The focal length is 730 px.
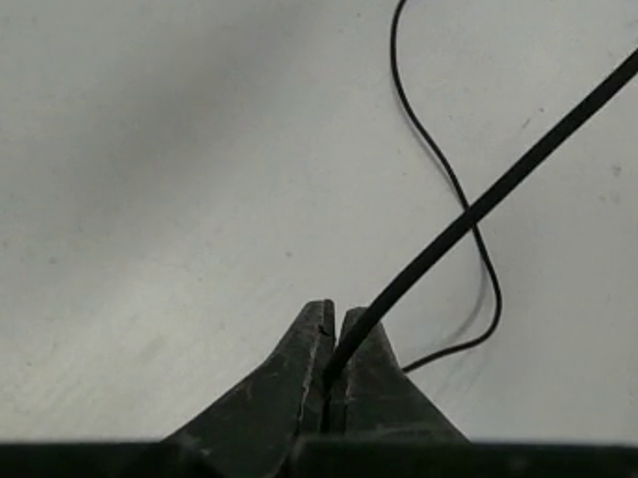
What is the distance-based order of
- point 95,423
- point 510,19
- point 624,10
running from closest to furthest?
1. point 95,423
2. point 510,19
3. point 624,10

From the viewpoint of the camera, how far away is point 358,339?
0.121m

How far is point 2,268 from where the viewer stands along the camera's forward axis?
0.245 metres

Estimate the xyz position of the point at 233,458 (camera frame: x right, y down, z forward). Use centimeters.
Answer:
(-0.9, 2.2, 7.4)

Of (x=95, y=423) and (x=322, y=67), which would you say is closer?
(x=95, y=423)

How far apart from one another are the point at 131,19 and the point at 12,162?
77 millimetres

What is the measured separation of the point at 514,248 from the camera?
1.028 ft

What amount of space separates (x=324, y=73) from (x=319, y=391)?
0.235 meters

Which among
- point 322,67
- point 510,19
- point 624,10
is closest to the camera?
point 322,67

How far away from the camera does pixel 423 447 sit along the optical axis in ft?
0.112

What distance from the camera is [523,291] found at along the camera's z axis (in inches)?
12.11

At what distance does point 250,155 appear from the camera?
0.289m

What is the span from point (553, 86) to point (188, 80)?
181mm

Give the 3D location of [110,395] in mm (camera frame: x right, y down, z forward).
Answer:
(-67, 51, 241)

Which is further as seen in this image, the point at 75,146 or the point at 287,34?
the point at 287,34

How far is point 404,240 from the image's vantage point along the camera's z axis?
0.975 ft

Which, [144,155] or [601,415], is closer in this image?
[144,155]

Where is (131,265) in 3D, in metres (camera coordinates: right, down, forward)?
(-0.065, 0.009, 0.258)

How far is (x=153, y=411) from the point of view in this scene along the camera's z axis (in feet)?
0.798

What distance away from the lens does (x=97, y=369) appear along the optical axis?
24.3cm

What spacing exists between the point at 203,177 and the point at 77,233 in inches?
1.98

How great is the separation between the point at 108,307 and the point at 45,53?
3.95 inches
